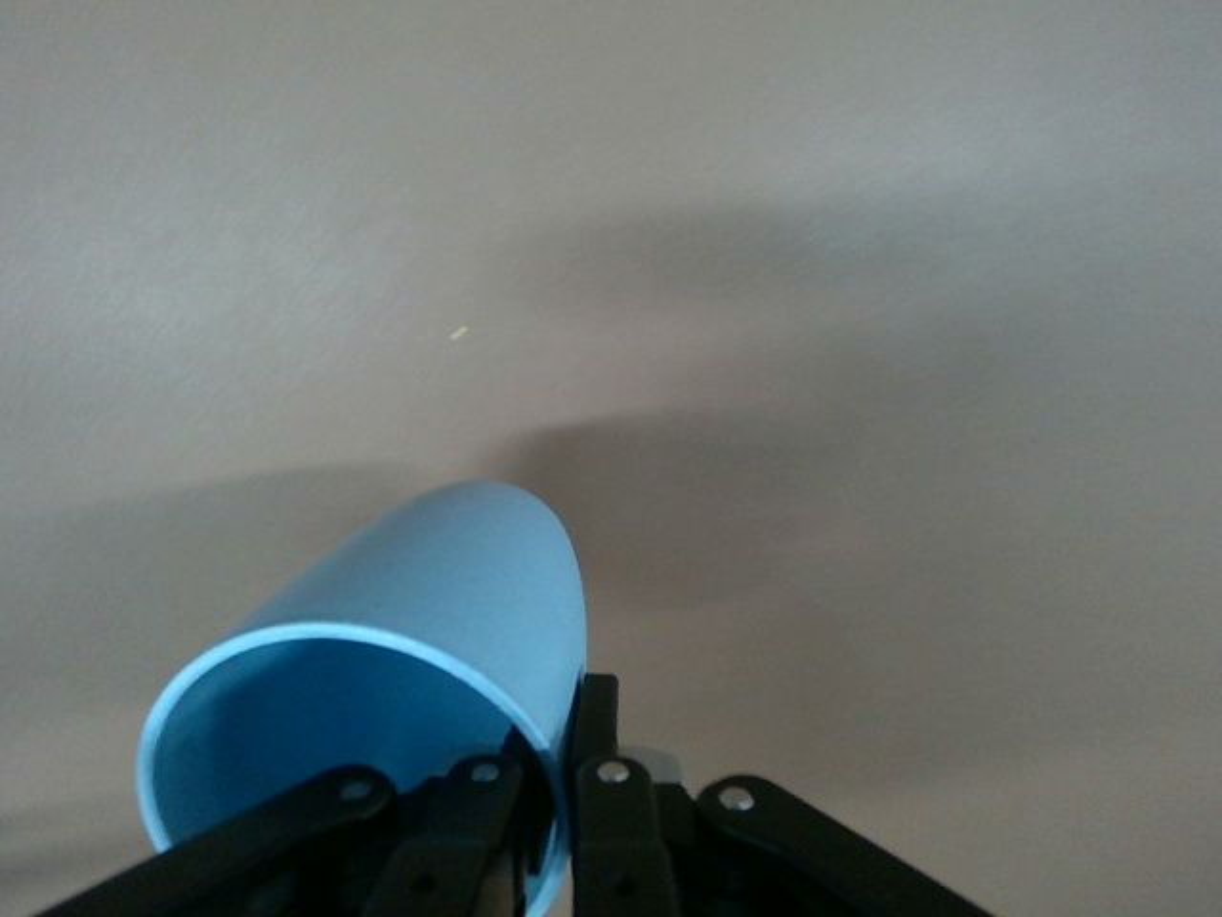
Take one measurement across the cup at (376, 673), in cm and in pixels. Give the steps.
Real size ≈ 6.1 cm
Edges: (214, 645), (570, 708)
Apparent size = √((570 − 214)² + (708 − 645)²) = 362 px
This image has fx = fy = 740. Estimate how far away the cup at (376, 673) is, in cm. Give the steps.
Distance from the camera = focal length × real size / apparent size = 740 × 6.1 / 362 = 12.5 cm
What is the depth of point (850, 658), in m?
0.326
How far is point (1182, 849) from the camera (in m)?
0.382
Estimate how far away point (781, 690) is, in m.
0.326
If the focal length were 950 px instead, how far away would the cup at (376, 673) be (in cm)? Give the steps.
Distance from the camera = focal length × real size / apparent size = 950 × 6.1 / 362 = 16.0 cm
